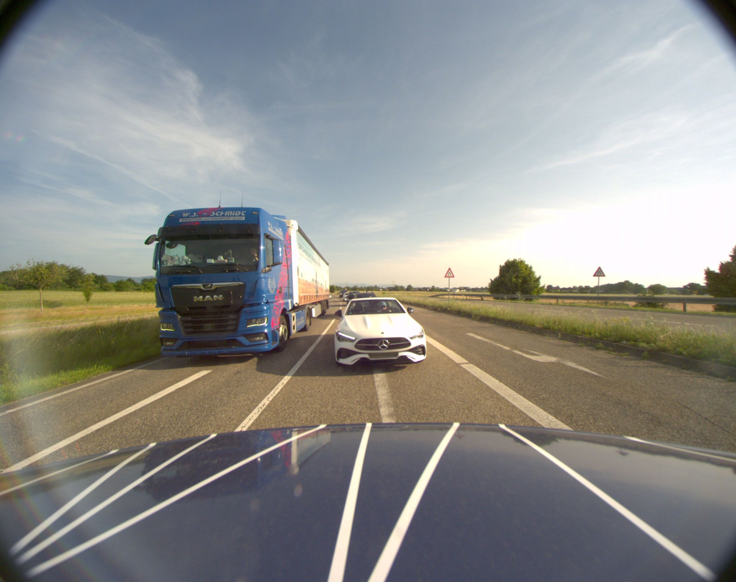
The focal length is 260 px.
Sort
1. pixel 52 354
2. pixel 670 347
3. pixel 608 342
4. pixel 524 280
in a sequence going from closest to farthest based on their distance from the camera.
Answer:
pixel 670 347 < pixel 608 342 < pixel 52 354 < pixel 524 280

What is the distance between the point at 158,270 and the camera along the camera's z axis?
18.7ft

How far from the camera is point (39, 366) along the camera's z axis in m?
6.23

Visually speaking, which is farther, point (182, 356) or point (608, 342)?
point (608, 342)

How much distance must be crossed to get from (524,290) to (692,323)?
22816mm

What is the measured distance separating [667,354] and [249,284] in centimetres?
856

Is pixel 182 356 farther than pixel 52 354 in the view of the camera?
No

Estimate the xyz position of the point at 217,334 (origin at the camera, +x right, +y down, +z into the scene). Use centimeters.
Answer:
(-330, 89, 560)

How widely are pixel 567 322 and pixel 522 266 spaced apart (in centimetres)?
2713

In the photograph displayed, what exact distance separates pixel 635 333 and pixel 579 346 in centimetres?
115

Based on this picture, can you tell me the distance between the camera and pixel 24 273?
19.3 metres

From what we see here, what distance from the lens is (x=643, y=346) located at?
573 centimetres

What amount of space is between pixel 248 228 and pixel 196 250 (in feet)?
8.07

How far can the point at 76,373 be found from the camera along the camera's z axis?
6.29 m

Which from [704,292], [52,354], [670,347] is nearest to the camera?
[670,347]

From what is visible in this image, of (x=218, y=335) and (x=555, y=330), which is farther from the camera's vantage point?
(x=555, y=330)

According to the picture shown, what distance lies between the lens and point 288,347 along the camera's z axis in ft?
27.3

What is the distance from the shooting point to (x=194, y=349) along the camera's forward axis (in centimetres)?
550

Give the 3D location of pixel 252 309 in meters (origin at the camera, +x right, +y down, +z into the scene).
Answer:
(-2.52, 0.34, 5.58)

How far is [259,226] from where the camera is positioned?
5.93 m

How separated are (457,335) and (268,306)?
6.36 meters

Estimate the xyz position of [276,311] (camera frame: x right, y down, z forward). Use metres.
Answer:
(-2.31, 0.43, 6.44)

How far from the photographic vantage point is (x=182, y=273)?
556 cm
